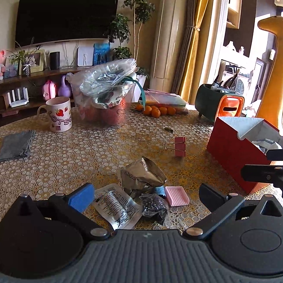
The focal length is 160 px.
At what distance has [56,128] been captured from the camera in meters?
0.462

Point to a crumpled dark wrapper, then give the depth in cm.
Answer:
[154, 206], 25.4 cm

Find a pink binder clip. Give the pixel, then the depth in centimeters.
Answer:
(180, 146), 41.6 centimeters

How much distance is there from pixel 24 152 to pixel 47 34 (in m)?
1.727

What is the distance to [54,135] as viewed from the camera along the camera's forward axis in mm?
457

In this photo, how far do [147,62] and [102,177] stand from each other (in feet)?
6.094

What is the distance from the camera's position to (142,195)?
0.268 meters

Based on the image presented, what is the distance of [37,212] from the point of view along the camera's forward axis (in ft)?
0.215

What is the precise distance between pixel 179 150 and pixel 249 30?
2528mm

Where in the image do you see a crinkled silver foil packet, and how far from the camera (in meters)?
(143, 176), 0.292 meters

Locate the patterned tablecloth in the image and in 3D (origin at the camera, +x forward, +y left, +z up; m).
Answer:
(61, 156), at (0.381, 0.203, -0.038)

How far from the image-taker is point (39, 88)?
159.5 cm

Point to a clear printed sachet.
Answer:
(116, 206)

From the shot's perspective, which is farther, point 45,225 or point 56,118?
point 56,118

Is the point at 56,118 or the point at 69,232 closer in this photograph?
the point at 69,232

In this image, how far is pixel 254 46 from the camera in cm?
167.5

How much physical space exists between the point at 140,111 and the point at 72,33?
154.5cm

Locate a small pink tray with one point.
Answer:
(177, 196)

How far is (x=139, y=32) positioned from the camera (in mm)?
1610

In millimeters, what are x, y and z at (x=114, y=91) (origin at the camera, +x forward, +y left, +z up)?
(497, 84, 158)

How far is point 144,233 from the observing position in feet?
0.192

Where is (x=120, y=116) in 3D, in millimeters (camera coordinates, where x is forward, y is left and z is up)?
(519, 66, 82)
